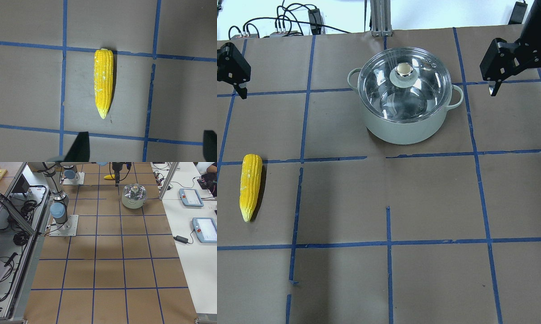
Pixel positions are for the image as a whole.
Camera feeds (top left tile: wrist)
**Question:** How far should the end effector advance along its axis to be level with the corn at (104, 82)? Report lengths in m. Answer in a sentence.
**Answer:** The approach depth from the fingertips to the corn at (104, 82) is about 0.318m.

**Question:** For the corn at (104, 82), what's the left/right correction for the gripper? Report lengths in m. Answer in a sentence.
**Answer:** Compared with the fingertips, the corn at (104, 82) sits off to the side by 0.079m left.

